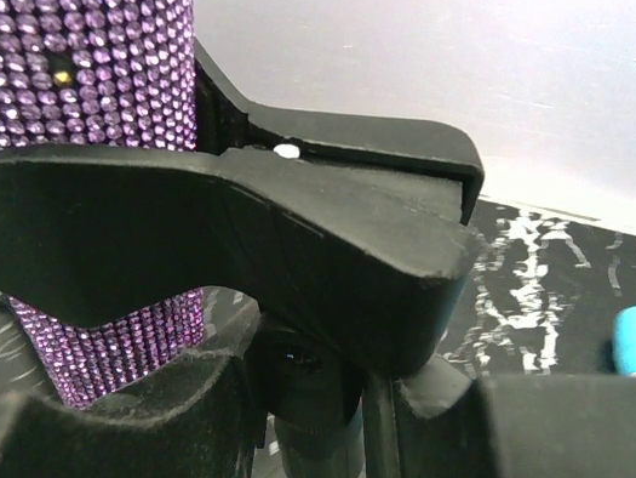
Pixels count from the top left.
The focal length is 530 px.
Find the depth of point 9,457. 3.9 centimetres
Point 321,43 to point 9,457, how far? 55.1 centimetres
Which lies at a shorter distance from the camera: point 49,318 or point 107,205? point 107,205
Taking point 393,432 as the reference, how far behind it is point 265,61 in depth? 49.5 centimetres
